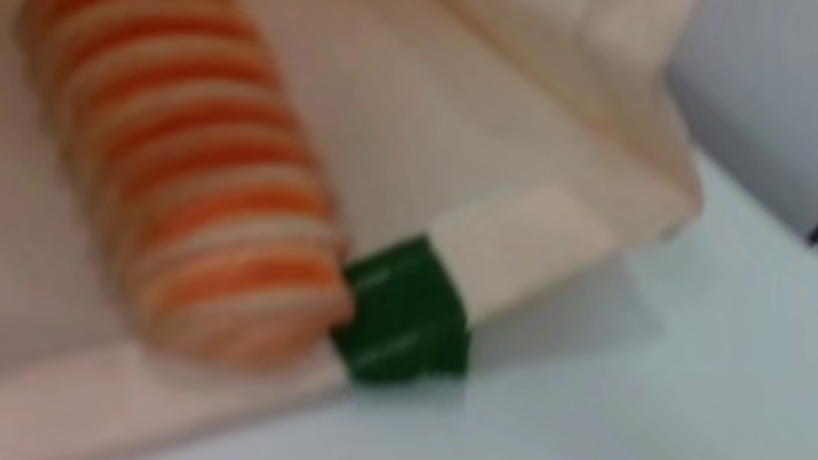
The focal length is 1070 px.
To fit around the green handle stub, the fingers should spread 0.032 meters.
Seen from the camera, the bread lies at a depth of 0.290 meters.
